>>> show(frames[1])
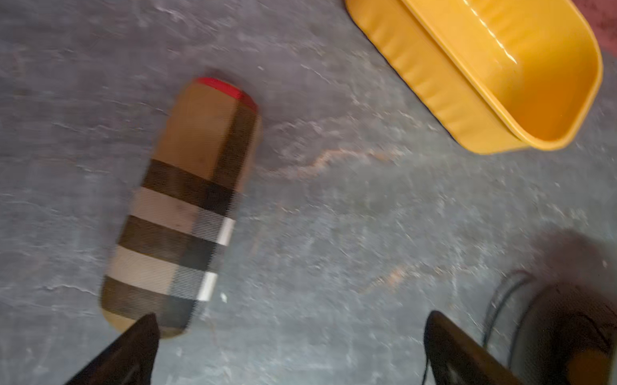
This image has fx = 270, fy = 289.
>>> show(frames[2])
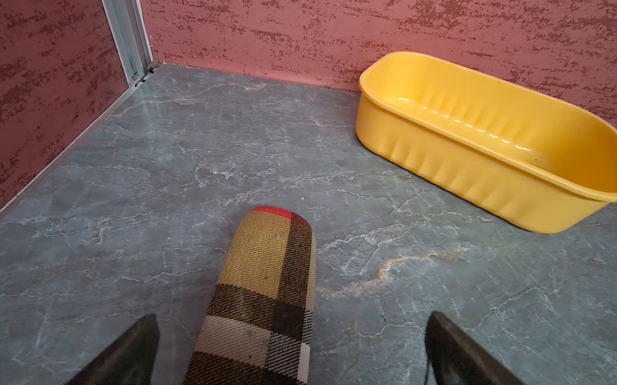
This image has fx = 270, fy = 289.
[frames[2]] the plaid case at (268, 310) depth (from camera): 15.4 cm
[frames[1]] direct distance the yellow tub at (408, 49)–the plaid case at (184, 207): 21.4 cm
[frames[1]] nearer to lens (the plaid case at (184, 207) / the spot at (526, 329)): the plaid case at (184, 207)
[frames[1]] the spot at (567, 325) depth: 29.9 cm
